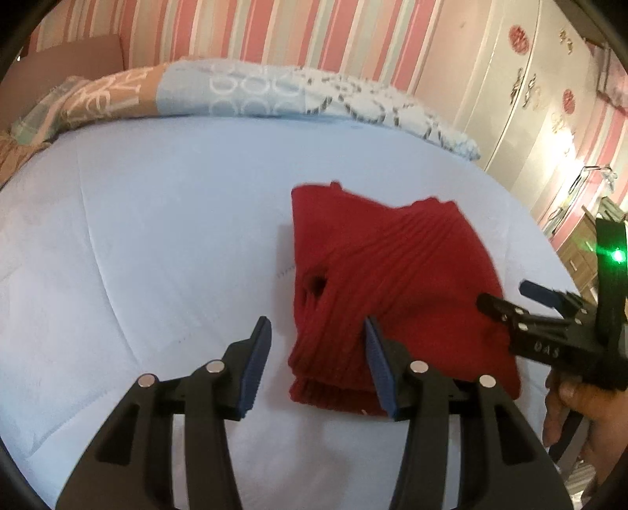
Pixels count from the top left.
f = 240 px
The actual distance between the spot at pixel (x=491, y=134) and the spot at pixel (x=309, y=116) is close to 1196 millimetres.
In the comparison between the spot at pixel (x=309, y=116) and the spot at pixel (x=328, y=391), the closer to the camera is the spot at pixel (x=328, y=391).
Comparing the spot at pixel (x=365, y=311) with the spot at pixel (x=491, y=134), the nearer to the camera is the spot at pixel (x=365, y=311).
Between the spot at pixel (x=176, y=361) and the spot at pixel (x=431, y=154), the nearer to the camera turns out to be the spot at pixel (x=176, y=361).
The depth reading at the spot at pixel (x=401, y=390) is 68 millimetres.
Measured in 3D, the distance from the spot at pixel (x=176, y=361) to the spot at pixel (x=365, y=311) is 154 millimetres.
